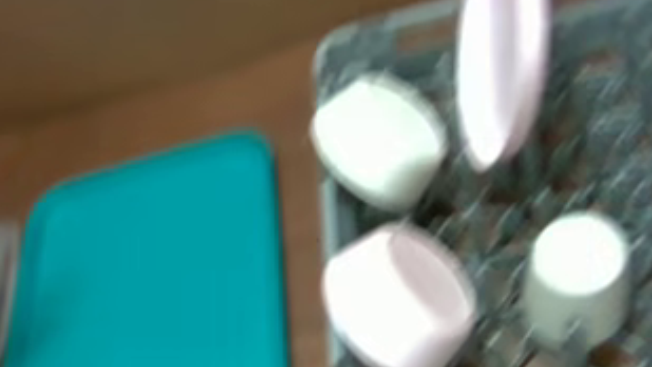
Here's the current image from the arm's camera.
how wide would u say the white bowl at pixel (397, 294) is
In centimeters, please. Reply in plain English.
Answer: The span of the white bowl at pixel (397, 294) from edge to edge is 10.3cm.
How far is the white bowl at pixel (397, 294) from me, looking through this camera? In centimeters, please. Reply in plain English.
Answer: The distance from the camera to the white bowl at pixel (397, 294) comes out to 45.3cm.
